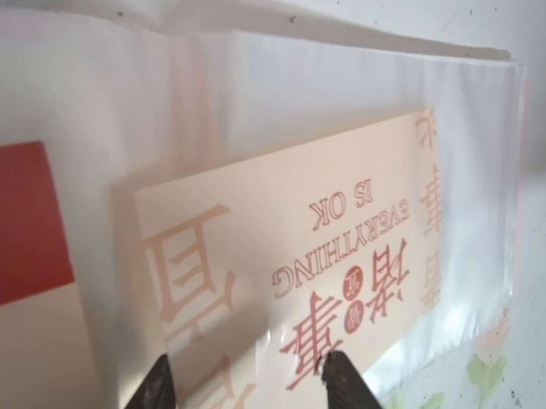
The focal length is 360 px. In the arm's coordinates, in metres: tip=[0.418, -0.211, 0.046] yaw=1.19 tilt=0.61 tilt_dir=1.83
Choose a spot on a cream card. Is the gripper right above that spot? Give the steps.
Cream card: at (292, 241)
Where the gripper would land: (233, 348)
Gap right in the picture ≈ 0.022 m
Gap up in the picture ≈ 0.027 m
Picture right, in the arm's axes = (cos(yaw), sin(yaw)) = (cos(1.19), sin(1.19)) = (0.372, 0.928)
Picture up, in the arm's axes = (-sin(yaw), cos(yaw)) = (-0.928, 0.372)
Move = gap right × picture right + gap up × picture up = 0.022 × (0.372, 0.928) + 0.027 × (-0.928, 0.372) = (-0.017, 0.030) m
New position = tip + move = (0.418, -0.211) + (-0.017, 0.030) = (0.401, -0.181) m
Distance to move = √((-0.017)² + 0.030²) = 0.034 m
Lined up (within 0.02 m)? 0.034 ≥ 0.02, so no
